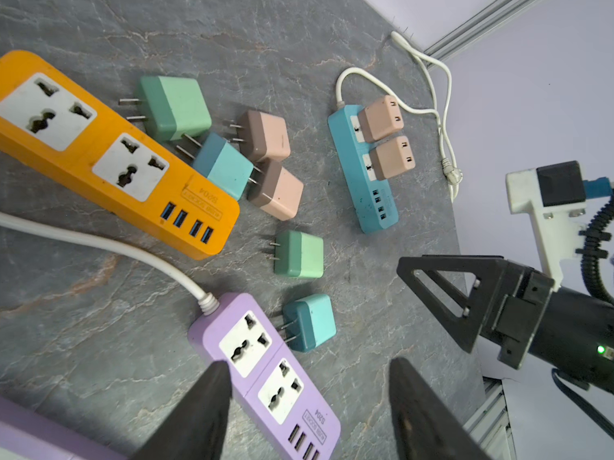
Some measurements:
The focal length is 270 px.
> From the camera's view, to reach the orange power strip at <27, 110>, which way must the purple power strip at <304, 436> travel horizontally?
left
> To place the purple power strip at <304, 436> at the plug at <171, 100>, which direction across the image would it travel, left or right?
left
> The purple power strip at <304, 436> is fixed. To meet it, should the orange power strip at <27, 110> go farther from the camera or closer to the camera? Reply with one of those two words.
farther
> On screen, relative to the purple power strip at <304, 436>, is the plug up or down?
up
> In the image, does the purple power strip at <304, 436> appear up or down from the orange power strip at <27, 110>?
down
